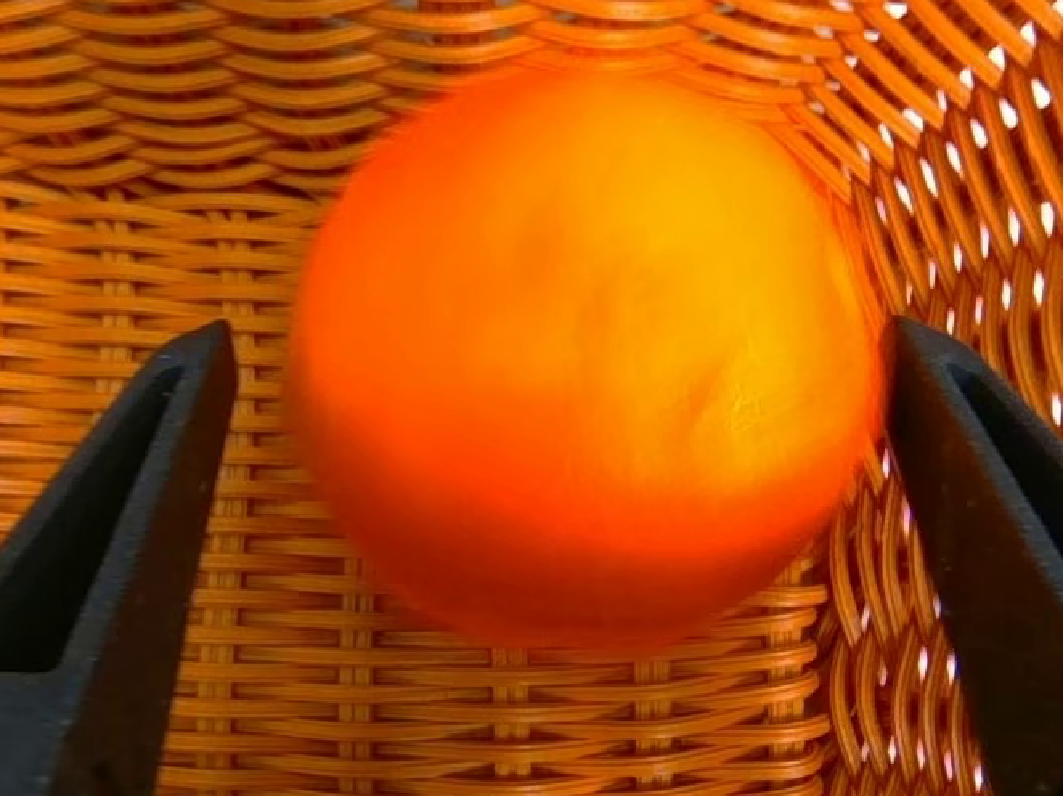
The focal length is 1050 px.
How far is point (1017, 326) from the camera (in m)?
0.154
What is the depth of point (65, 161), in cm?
19.2
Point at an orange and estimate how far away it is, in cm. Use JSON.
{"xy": [585, 345], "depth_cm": 11.0}
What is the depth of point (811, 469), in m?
0.116
